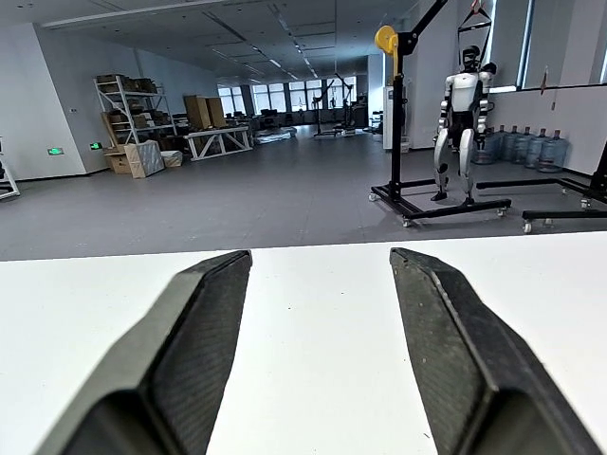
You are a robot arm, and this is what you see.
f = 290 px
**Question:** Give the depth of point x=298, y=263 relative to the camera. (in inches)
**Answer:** Roughly 15.8 inches from the viewpoint.

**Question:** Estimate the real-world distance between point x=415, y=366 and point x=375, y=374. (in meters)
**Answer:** Looks like 0.166 meters.

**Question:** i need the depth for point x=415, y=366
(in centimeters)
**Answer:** Roughly 7.9 centimeters.

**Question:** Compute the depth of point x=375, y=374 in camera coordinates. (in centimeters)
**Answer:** Point x=375, y=374 sits about 22.8 centimeters away.

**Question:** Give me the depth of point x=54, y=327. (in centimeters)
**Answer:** It's 32.0 centimeters away.

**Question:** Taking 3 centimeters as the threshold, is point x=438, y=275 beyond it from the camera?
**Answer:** Yes

